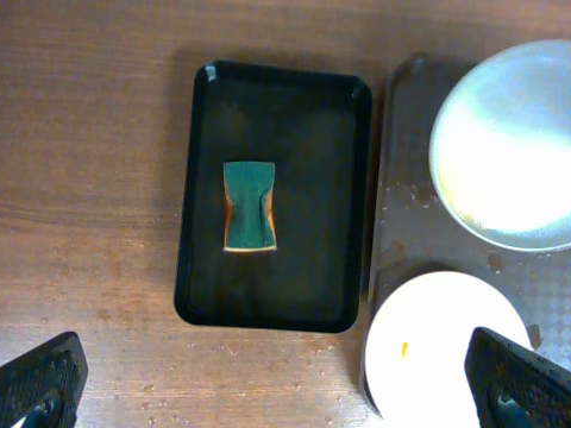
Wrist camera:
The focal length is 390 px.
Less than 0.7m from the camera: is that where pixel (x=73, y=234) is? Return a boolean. true
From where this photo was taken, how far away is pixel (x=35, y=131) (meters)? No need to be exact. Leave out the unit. 0.41
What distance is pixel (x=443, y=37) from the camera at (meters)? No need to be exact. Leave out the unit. 0.47
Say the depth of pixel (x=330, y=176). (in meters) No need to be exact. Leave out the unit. 0.44
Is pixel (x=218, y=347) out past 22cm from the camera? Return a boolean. true
